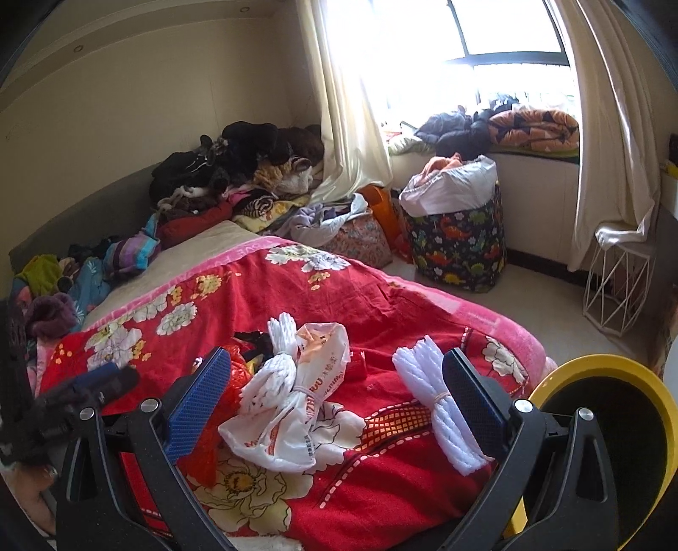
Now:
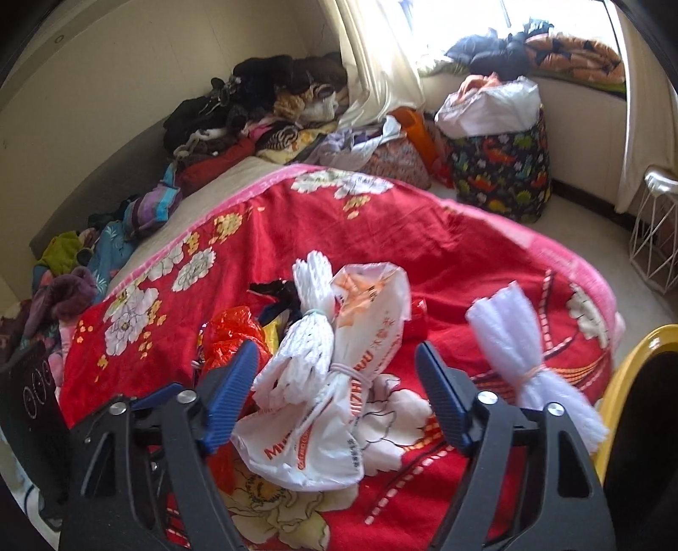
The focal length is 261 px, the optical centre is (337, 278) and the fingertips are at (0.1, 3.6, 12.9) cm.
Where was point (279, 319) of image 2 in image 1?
[256, 359]
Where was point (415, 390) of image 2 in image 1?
[354, 412]
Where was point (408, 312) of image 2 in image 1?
[348, 356]
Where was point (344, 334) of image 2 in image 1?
[303, 368]
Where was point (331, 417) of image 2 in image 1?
[293, 418]
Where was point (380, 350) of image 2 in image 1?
[327, 378]
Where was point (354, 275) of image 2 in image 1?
[312, 330]
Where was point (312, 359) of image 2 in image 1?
[282, 376]
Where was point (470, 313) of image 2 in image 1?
[394, 356]
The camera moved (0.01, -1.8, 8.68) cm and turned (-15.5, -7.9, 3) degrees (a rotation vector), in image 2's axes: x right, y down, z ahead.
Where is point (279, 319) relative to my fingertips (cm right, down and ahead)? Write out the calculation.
Same point in image 1: (256, 359)
Lens distortion: too large to triangulate
Depth ~ 22.7 cm
Right of the camera ~ -5.2 cm
Down from the camera ~ 3.7 cm
Offset = (right, down, depth) - fingertips = (-5.2, 3.7, 22.7) - (0.1, 3.6, 12.9) = (-5.3, 0.1, 9.8) cm
Between the fingers? no
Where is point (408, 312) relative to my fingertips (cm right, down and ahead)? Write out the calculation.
Same point in image 1: (348, 356)
Lens distortion: too large to triangulate
Depth ~ 17.2 cm
Right of the camera = (x - centre x) * depth / focal length = (408 - 337) * 17.2 / 261 = 4.7 cm
Down from the camera = (y - centre y) * depth / focal length = (312 - 278) * 17.2 / 261 = 2.2 cm
Offset = (right, down, depth) - fingertips = (4.7, 2.2, 17.2) - (0.1, 3.6, 12.9) = (4.6, -1.4, 4.3) cm
Between the fingers? no
